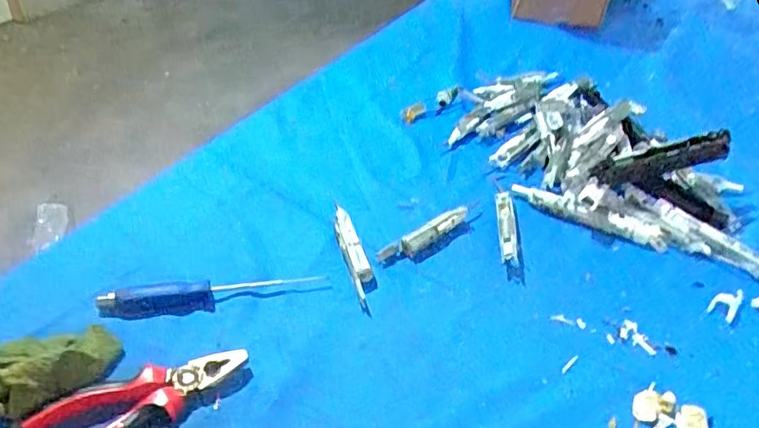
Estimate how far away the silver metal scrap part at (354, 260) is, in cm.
55.6
